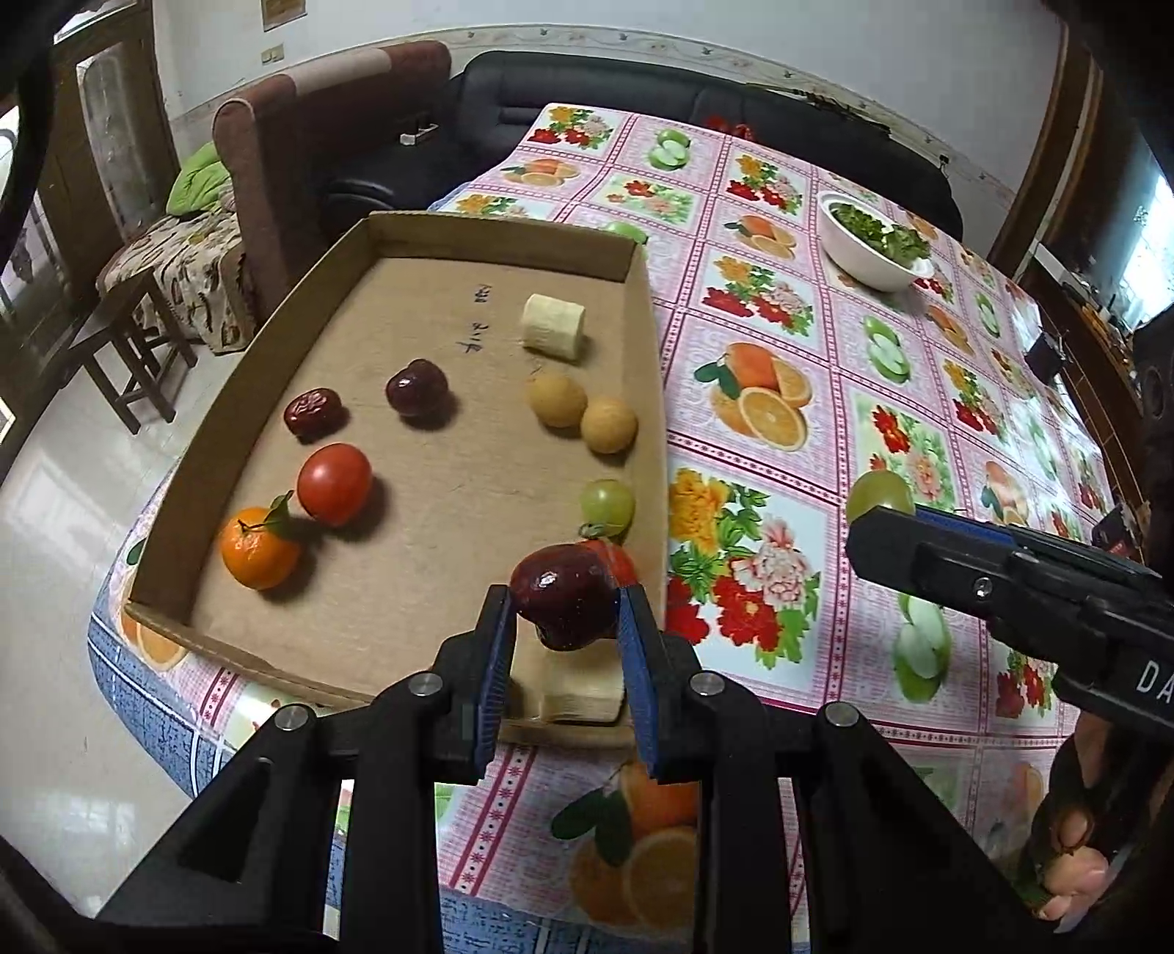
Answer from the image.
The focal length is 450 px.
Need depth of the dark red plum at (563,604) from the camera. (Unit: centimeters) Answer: Around 11.0 centimeters.
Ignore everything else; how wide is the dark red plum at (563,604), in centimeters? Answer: Around 2.7 centimeters.
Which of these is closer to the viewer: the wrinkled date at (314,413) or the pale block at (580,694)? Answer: The pale block.
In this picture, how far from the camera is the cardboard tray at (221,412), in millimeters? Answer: Around 173 millimeters.
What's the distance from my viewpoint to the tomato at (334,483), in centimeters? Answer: Around 16.2 centimeters.
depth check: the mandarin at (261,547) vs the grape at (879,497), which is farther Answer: The mandarin.
